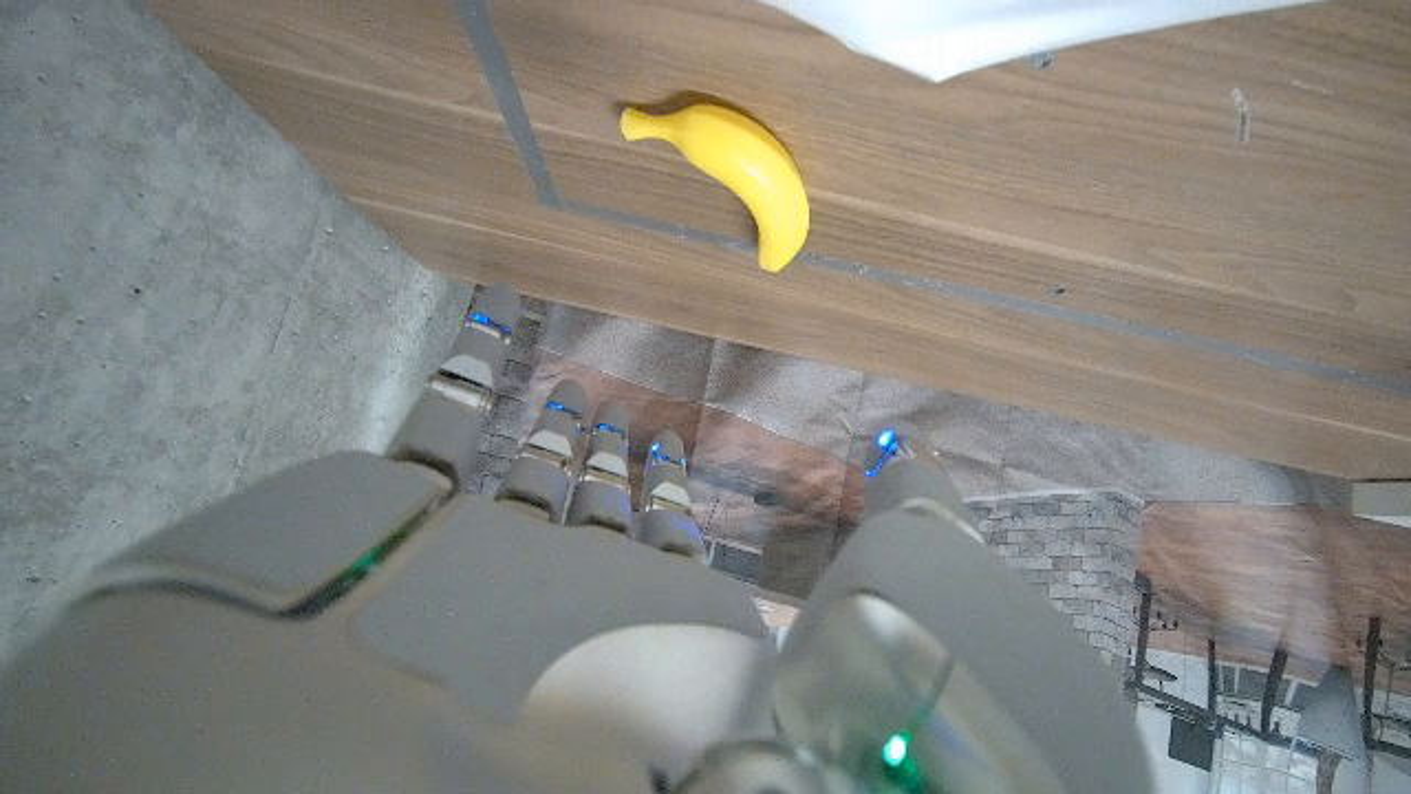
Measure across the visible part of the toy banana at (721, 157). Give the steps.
Actual size ~ 11.7 cm
Endpoints: (675, 113), (806, 237)
Apparent size = sqrt((806 - 675)**2 + (237 - 113)**2) = 180 px
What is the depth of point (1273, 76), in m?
0.202
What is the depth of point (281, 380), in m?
0.454
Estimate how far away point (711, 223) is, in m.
0.393
